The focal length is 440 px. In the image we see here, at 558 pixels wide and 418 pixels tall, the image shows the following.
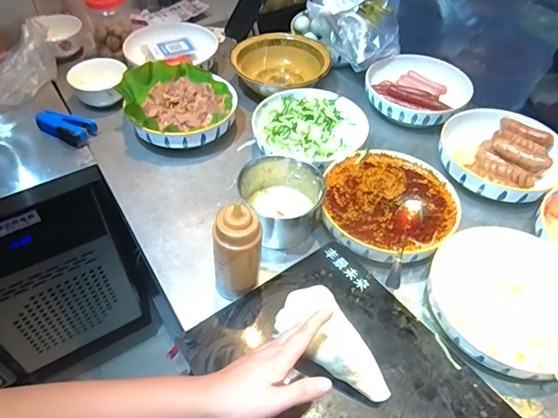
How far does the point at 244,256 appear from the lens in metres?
0.578

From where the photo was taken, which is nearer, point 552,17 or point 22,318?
point 22,318

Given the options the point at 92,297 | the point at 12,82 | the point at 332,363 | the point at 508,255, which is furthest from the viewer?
the point at 92,297

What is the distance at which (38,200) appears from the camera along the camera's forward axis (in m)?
0.824

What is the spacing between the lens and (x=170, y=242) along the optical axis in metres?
0.727

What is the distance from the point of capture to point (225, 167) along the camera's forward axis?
0.866m

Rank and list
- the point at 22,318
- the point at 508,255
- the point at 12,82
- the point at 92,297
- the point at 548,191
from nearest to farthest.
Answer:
the point at 508,255 < the point at 548,191 < the point at 12,82 < the point at 22,318 < the point at 92,297

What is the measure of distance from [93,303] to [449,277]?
35.46 inches

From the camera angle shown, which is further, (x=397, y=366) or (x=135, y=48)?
(x=135, y=48)

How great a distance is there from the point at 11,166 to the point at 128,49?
1.312ft

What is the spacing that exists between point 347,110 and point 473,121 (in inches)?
9.94

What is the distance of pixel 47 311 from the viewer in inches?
41.61

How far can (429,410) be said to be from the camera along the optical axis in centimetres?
54.6

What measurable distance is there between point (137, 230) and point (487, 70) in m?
0.929

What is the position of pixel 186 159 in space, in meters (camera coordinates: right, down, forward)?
(-0.190, -0.102, 0.885)

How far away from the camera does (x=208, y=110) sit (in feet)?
2.988

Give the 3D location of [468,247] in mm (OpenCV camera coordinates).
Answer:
(288, 58, 675)

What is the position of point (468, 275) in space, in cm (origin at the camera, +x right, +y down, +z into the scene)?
(27.5, 9.7, 64.7)

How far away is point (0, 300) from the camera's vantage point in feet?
3.069

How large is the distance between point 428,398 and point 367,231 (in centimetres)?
25.2

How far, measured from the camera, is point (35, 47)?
94.8 cm

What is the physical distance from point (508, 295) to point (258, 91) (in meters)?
0.642

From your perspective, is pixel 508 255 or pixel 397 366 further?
pixel 508 255
